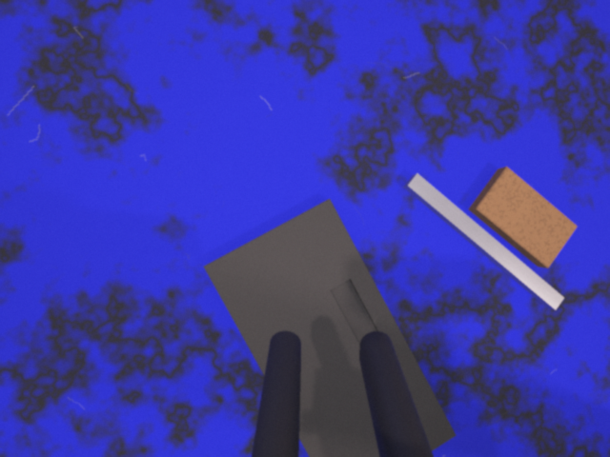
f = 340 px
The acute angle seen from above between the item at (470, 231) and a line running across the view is 39°.
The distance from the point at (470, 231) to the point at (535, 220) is 4.9 cm.
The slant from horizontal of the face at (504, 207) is 0°.
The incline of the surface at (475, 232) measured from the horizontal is 1°.
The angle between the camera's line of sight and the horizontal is 84°.
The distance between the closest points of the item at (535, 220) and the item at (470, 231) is 0.7 cm.
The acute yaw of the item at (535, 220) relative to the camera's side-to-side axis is 38°.
